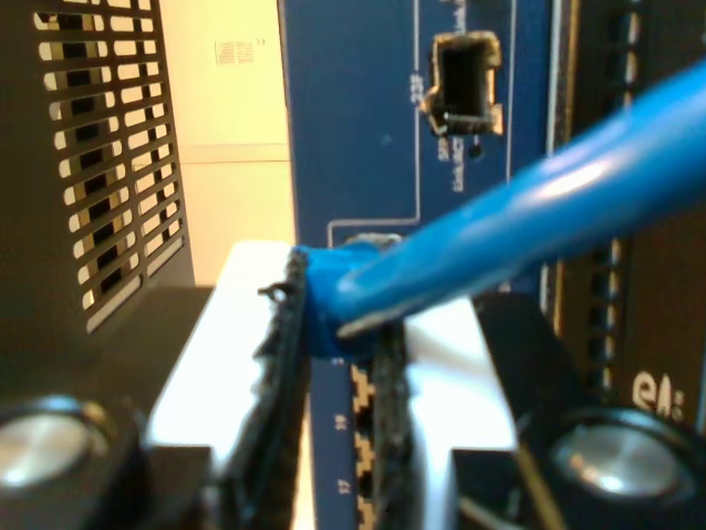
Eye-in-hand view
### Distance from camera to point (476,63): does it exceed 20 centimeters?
Nope

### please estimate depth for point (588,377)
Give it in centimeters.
11.4 centimeters

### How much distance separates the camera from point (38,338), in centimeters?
32.0 centimeters

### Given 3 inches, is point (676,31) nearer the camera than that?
Nope

